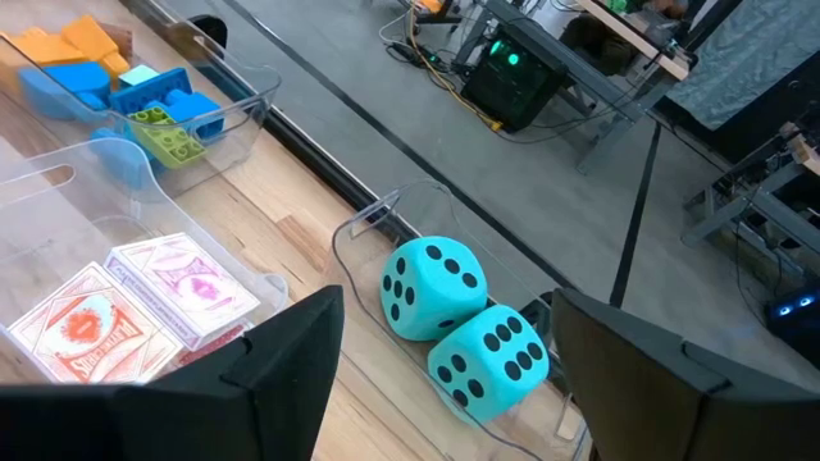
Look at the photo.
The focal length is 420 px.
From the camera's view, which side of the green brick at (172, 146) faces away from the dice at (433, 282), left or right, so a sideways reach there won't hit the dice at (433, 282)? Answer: Left.
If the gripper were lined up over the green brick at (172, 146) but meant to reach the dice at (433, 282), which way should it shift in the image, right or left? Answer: Right.
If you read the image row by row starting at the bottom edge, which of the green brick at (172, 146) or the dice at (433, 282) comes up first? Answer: The dice.
